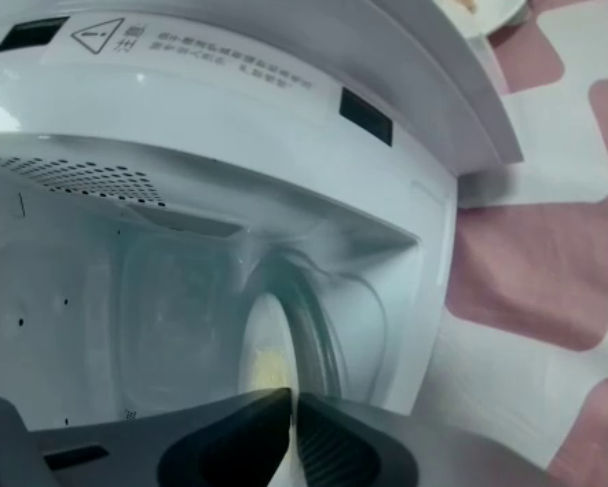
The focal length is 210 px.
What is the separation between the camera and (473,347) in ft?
0.258

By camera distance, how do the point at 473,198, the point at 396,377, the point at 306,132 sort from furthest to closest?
the point at 473,198 > the point at 396,377 > the point at 306,132

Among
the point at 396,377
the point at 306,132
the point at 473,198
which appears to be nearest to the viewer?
the point at 306,132

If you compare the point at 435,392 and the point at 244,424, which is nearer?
the point at 244,424

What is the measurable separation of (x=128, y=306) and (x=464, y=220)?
0.337 m

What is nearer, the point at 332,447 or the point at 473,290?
the point at 332,447

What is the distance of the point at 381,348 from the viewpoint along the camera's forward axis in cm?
7.9

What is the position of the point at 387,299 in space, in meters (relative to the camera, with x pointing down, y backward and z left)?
(0.023, -0.083, -0.036)

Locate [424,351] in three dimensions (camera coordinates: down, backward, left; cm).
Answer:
(4.7, -7.8, -5.6)

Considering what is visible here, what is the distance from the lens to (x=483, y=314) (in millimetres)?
80

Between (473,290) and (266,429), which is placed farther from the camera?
(473,290)

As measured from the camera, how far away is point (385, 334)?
80mm

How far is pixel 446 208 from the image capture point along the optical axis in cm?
8.4

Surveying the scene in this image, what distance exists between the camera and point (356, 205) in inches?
2.32

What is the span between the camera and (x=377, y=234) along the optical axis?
0.078 m

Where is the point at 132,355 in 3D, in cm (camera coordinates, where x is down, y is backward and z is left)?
(14.0, -19.8, 23.0)

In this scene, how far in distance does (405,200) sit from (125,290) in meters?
0.297

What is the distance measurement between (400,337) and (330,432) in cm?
4.8

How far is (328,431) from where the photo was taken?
0.203 feet

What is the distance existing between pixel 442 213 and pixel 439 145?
0.094 feet

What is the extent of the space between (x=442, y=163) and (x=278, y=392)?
0.440ft

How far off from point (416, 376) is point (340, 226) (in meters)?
0.077

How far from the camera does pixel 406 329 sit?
0.242 ft
